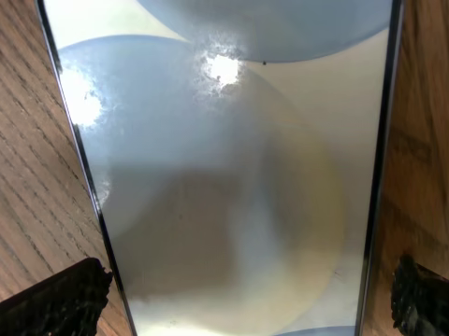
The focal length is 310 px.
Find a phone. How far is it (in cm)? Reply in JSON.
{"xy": [226, 92], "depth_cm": 7.3}
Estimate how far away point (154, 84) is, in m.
0.073
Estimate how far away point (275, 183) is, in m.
0.081
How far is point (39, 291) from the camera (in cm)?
7.0
